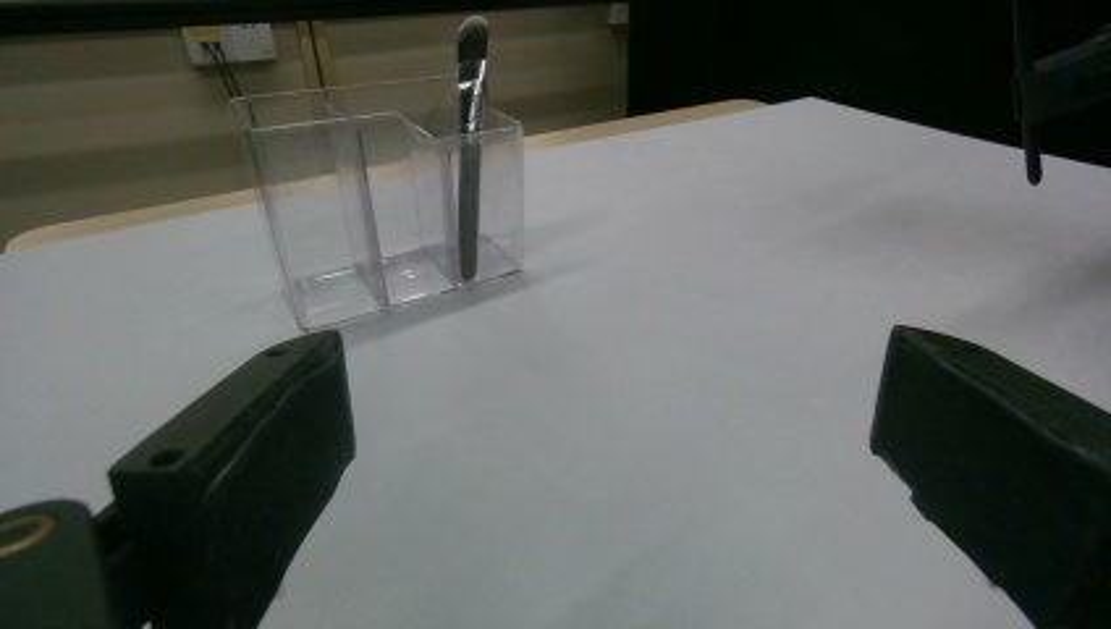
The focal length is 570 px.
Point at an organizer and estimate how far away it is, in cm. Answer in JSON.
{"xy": [357, 150], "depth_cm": 24.6}
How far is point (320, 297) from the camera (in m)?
0.270
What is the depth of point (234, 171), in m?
1.337
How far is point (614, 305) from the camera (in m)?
0.304
